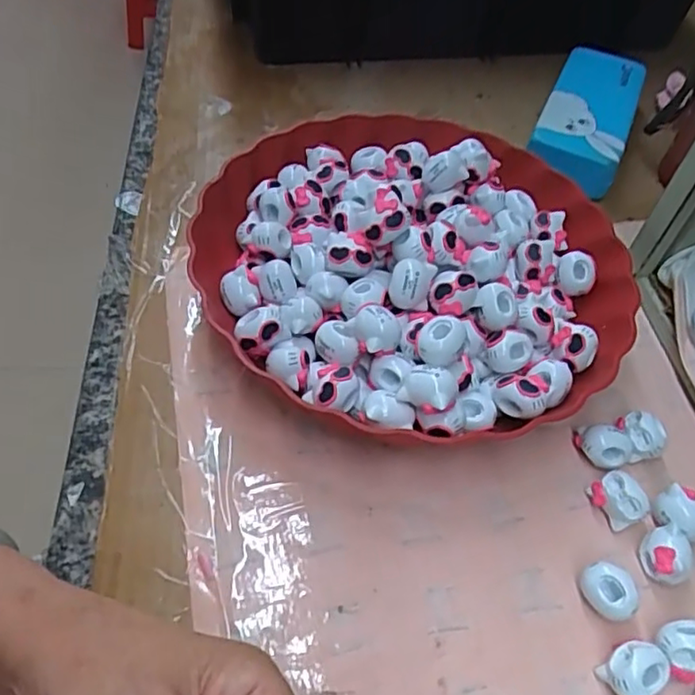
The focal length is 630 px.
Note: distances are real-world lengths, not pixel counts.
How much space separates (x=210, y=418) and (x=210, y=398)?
0.014 metres

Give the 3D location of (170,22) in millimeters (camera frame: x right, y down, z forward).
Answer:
(-182, -334, 652)

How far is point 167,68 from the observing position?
54.5 cm

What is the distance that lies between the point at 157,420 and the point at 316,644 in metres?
0.137

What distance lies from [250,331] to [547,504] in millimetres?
175

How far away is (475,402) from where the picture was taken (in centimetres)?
32.5

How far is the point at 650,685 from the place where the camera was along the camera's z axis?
25.7 cm

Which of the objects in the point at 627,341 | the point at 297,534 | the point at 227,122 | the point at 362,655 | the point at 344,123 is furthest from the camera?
the point at 227,122

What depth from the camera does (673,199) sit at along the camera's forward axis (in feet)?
1.260

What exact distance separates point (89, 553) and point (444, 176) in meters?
0.290

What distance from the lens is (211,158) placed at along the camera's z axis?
0.469 metres

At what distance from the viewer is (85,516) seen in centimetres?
30.1

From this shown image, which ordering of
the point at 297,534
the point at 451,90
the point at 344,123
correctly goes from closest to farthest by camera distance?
the point at 297,534 < the point at 344,123 < the point at 451,90

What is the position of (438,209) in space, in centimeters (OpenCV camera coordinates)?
(5.7, -8.6, 39.8)

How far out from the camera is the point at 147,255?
40.2cm

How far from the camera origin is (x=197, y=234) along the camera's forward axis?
1.199 feet

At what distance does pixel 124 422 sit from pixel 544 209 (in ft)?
0.967

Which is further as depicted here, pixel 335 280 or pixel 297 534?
pixel 335 280

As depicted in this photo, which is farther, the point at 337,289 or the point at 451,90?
the point at 451,90

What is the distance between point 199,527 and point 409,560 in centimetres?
9.9

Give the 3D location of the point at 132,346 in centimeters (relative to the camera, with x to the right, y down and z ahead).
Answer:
(-12.3, -0.1, 36.1)

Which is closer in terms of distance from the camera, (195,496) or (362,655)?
(362,655)

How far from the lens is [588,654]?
279 millimetres
